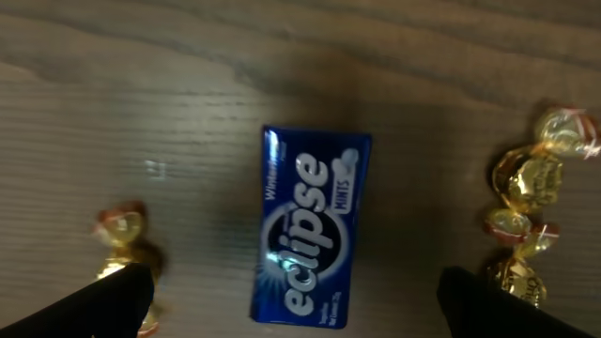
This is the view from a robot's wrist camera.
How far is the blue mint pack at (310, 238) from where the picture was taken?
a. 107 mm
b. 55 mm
a.
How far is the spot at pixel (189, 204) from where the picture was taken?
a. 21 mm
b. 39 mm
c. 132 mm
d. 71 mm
c.
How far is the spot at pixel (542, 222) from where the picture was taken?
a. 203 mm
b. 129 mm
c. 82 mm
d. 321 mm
b.
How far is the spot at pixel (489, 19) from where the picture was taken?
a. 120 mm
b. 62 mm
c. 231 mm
a.
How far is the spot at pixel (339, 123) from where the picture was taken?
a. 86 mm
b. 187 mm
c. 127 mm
c.
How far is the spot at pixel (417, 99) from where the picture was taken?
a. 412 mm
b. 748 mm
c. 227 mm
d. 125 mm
d.
